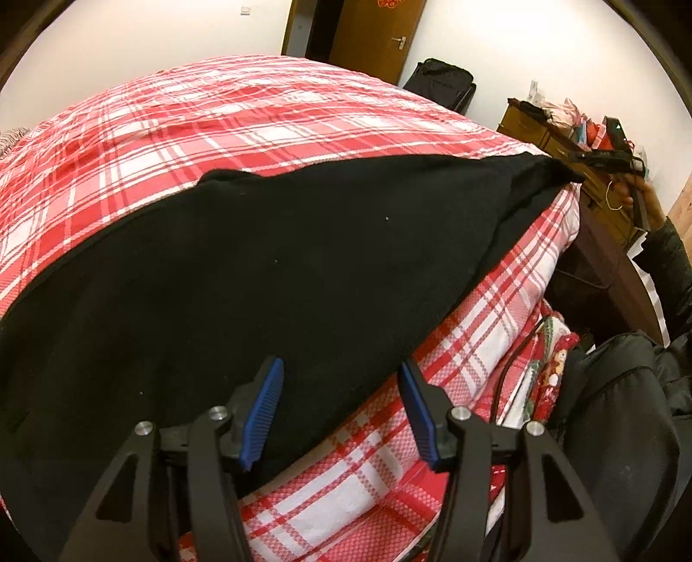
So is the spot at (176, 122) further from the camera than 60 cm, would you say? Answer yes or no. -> No
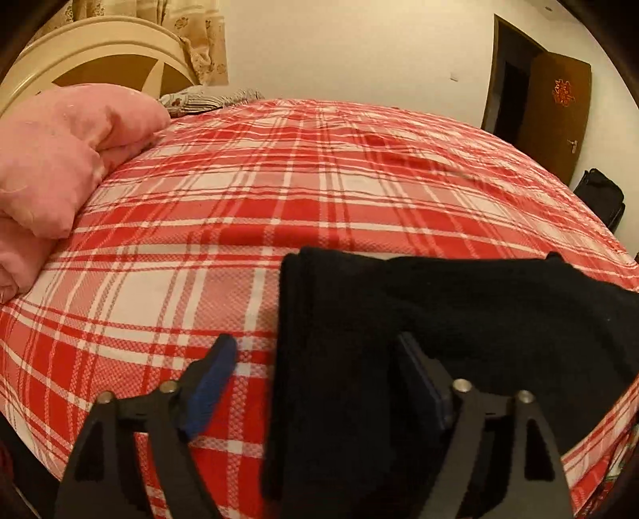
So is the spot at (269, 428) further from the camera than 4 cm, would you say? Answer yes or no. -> Yes
